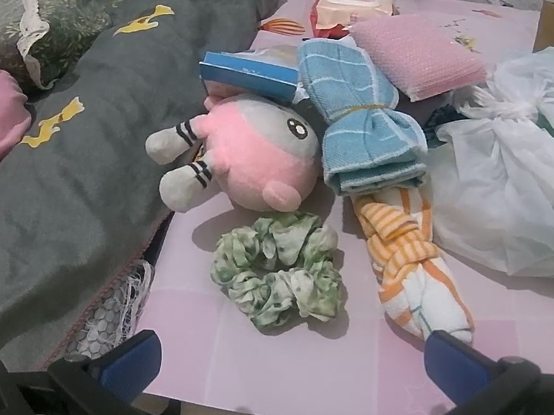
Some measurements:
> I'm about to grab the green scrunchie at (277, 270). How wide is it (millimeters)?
Somewhere near 78 millimeters.
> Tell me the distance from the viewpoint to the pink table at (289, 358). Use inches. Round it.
It's roughly 9 inches from the lens.
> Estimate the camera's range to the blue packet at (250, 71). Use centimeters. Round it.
Estimated at 27 centimeters.
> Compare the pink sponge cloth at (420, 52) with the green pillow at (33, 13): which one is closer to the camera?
The pink sponge cloth, by the look of it.
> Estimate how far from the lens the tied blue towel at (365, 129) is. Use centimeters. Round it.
That's 26 centimeters.
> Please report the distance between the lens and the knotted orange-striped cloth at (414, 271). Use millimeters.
Somewhere near 236 millimeters.
